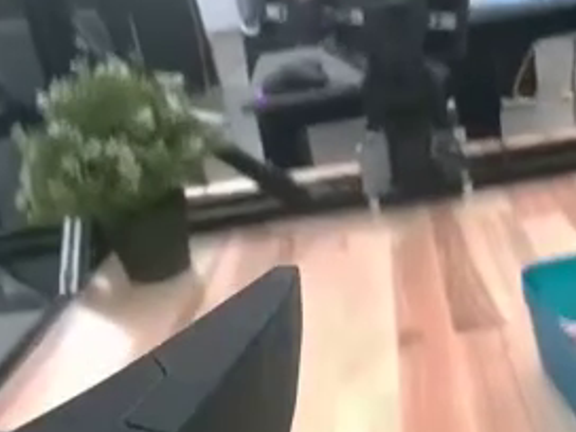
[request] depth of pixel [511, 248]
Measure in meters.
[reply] It's roughly 0.615 meters from the lens.
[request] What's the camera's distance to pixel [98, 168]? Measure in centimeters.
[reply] Around 62.6 centimeters.
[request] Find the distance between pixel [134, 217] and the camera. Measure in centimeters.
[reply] Depth: 67.9 centimeters.
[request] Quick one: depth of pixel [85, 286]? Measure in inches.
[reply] Depth: 29.5 inches.
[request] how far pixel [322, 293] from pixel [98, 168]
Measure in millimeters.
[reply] ~225 millimeters
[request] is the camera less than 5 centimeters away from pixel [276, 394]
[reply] No
